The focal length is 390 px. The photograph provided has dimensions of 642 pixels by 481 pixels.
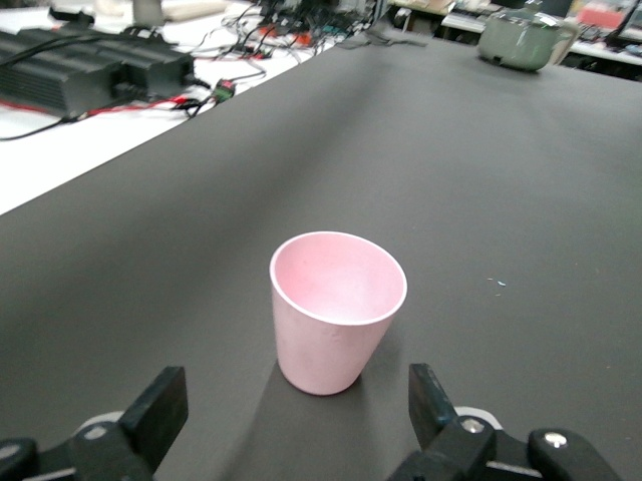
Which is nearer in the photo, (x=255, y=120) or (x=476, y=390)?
(x=476, y=390)

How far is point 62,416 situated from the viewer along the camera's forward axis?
0.21 m

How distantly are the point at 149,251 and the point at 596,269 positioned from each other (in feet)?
1.44

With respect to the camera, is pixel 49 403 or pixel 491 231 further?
pixel 491 231

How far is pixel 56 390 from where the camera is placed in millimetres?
220

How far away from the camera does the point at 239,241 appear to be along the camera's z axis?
354mm

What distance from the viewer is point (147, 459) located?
117 millimetres

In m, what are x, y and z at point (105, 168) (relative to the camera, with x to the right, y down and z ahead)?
(-0.239, -0.083, 0.422)

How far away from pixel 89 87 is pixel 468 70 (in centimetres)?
104.1

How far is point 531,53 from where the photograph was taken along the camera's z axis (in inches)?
49.69

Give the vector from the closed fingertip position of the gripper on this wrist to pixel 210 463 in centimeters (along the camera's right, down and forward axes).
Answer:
(-4.9, 5.2, 3.7)

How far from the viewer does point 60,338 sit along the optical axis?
0.811ft

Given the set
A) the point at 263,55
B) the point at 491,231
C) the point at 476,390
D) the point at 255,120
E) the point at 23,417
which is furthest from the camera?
the point at 263,55

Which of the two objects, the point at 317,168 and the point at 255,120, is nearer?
the point at 317,168

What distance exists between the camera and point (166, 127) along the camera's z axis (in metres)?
0.54

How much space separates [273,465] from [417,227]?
0.28m

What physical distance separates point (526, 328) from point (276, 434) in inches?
8.66

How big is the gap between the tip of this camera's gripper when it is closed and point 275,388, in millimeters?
85

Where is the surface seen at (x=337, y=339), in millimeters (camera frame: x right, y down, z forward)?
(7, 47, 194)

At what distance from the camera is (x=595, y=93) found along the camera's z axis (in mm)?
1175

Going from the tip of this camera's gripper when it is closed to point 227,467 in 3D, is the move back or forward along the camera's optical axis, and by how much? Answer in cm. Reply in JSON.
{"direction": "forward", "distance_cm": 3.7}

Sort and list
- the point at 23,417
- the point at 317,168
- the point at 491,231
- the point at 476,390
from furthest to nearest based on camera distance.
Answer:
the point at 317,168 > the point at 491,231 > the point at 476,390 > the point at 23,417

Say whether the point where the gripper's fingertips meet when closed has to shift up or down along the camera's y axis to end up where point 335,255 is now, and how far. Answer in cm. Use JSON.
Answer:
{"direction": "up", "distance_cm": 5.6}

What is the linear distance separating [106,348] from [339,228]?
8.99 inches

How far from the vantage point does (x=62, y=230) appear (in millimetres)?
329

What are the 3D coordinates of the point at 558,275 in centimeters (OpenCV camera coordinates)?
(23.3, 3.0, 38.4)

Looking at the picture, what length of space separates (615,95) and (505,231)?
3.729ft
